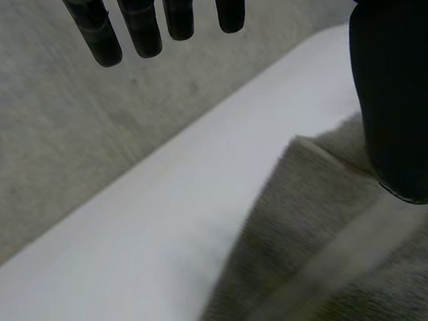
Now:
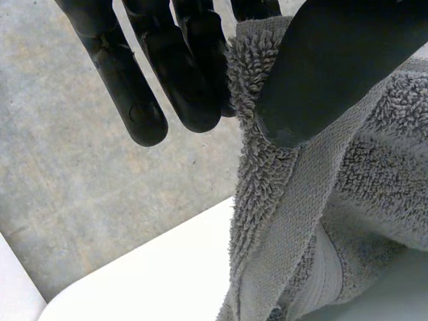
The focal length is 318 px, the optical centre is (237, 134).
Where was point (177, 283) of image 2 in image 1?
out of view
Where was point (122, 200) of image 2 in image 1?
out of view
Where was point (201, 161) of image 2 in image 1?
[22, 189]
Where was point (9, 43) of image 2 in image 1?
out of view
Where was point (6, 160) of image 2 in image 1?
out of view
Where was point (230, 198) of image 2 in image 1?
[65, 220]
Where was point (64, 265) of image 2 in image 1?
out of view
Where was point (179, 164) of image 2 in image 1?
out of view
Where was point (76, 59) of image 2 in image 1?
out of view
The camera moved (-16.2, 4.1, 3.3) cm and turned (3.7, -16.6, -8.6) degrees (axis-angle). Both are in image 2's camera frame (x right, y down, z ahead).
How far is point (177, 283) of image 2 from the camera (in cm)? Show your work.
In image 1: out of view, so can't triangulate
Depth by eye ~ 44.6 cm
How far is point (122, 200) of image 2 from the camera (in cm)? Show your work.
In image 1: out of view, so can't triangulate
Depth by eye ~ 61.1 cm
